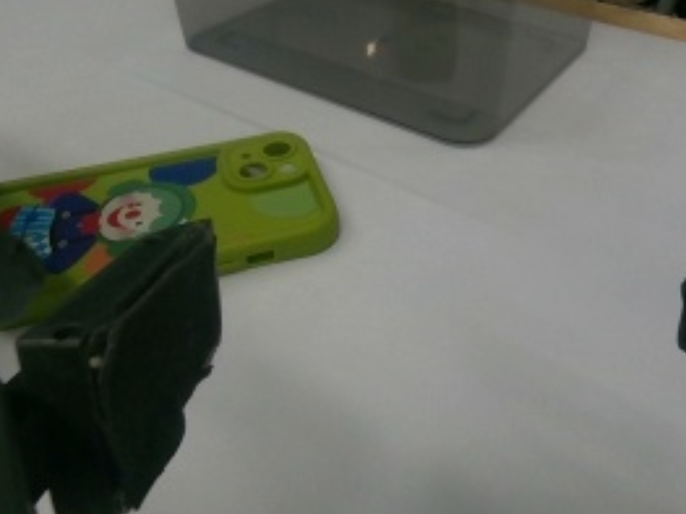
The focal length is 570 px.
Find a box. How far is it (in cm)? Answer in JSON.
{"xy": [361, 3], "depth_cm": 26.6}
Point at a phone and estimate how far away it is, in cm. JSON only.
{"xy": [246, 183], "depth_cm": 24.1}
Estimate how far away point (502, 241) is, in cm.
23.3
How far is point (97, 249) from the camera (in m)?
0.21
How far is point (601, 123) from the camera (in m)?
0.30
